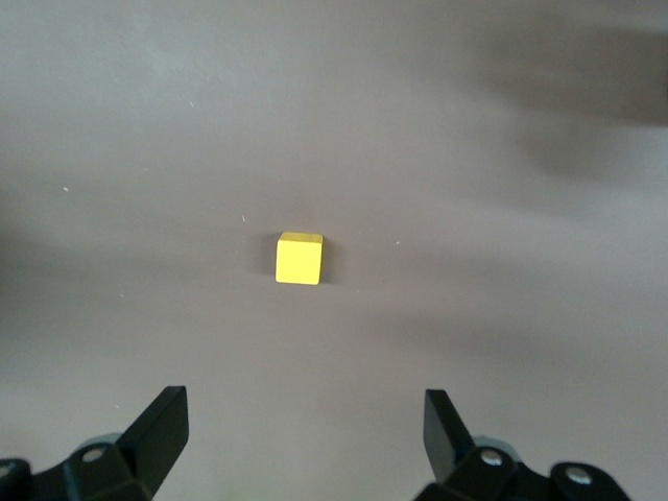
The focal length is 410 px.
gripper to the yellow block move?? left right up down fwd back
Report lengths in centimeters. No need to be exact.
left by 3cm, then up by 3cm, then forward by 29cm
